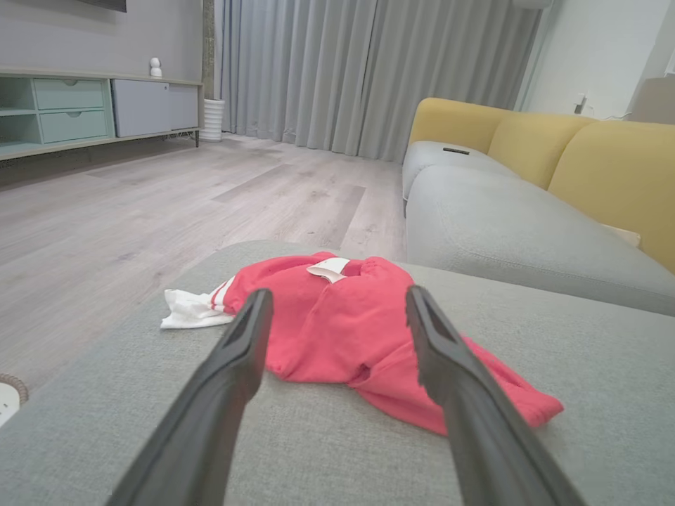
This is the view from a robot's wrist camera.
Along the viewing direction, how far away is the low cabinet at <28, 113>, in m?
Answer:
1.500 m from the camera.
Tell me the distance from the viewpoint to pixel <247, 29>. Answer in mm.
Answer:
Its depth is about 3499 mm.
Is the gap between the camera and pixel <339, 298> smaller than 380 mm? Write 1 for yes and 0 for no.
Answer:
1
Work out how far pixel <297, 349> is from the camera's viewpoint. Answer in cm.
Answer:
I'd say 27.2 cm.
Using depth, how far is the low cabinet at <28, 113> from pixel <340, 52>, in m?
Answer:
That's roughly 2.757 m.
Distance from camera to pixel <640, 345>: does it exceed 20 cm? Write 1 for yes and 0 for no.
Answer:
1
